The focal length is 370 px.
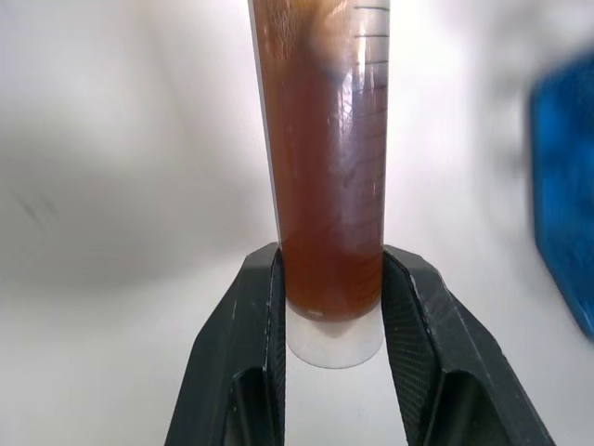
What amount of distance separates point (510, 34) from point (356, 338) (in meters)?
0.165

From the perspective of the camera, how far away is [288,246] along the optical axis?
0.280 ft

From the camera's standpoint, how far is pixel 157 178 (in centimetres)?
14.6

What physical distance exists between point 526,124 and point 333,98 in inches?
5.84

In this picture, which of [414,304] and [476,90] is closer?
[414,304]

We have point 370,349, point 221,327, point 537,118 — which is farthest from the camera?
point 537,118

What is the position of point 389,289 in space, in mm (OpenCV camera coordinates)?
(21, 15, 86)

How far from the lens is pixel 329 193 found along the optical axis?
2.98 inches

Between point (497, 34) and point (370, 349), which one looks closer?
point (370, 349)

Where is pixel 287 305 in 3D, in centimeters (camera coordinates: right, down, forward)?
(-0.3, 2.0, 9.4)

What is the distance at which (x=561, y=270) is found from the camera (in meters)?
0.161

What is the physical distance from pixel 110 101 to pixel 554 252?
0.654 feet

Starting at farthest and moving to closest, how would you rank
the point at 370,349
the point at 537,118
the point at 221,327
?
the point at 537,118, the point at 370,349, the point at 221,327

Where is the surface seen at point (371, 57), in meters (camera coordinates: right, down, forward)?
(0.014, -0.032, 0.069)

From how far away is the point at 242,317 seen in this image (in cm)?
6.7

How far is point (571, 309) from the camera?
0.166 meters

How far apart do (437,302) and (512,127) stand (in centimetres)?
14.2

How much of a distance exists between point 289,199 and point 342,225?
1.3 centimetres

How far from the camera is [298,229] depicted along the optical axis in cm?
8.1

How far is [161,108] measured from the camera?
0.148 m

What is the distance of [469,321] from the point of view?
65 mm

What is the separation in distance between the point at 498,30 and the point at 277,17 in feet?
0.493

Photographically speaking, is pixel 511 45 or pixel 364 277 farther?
pixel 511 45
